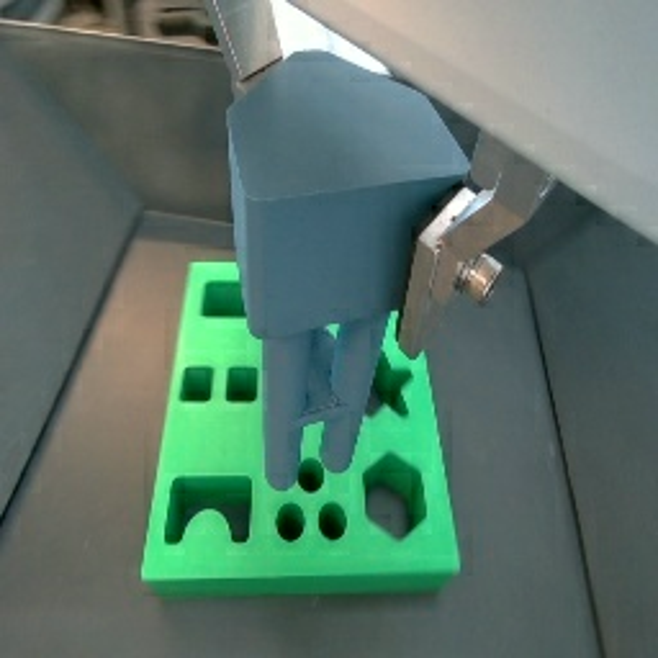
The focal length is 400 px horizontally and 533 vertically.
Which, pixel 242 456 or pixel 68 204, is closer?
pixel 242 456

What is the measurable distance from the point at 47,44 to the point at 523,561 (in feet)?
2.00

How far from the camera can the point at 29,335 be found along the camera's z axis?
37.6cm

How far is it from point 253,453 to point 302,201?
238 millimetres

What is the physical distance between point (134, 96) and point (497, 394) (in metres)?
0.47

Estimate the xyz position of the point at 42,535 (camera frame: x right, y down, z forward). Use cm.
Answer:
(-23.1, 12.9, 32.9)

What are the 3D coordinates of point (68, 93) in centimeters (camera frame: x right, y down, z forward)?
(-28.8, -20.1, 45.1)

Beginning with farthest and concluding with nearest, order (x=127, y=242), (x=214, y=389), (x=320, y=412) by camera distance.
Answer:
(x=127, y=242)
(x=214, y=389)
(x=320, y=412)

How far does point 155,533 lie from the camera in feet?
0.95

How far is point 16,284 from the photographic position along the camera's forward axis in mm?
380

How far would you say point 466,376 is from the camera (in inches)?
16.89

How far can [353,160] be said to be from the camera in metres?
0.12

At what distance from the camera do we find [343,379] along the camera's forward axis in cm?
18.4

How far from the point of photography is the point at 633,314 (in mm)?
384

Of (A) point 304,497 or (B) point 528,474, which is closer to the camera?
(A) point 304,497

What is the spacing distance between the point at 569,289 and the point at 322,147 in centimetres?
42.8

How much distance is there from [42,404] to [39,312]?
0.07m

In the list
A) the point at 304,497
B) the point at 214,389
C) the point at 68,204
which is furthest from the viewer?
the point at 68,204

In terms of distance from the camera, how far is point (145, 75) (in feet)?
1.43

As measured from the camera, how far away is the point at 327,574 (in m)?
0.28

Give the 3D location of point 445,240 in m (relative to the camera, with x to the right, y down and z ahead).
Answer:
(0.035, -0.019, 0.112)

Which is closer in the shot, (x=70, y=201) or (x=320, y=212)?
(x=320, y=212)

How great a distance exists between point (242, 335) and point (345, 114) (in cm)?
26.6
